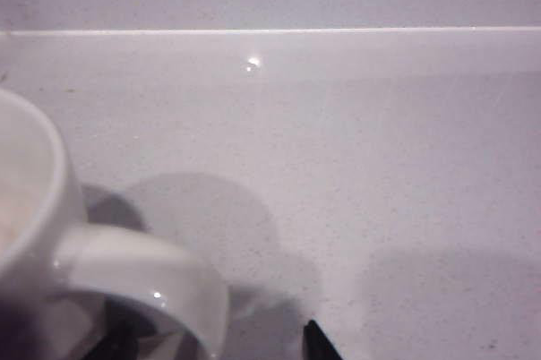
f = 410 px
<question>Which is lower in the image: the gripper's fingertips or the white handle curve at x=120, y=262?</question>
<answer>the gripper's fingertips</answer>
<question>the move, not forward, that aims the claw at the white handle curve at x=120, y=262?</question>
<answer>0.023 metres left and 0.017 metres up</answer>
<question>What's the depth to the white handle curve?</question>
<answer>0.093 metres</answer>
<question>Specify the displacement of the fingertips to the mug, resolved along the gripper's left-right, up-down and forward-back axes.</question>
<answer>0.036 metres left, 0.020 metres up and 0.000 metres forward</answer>
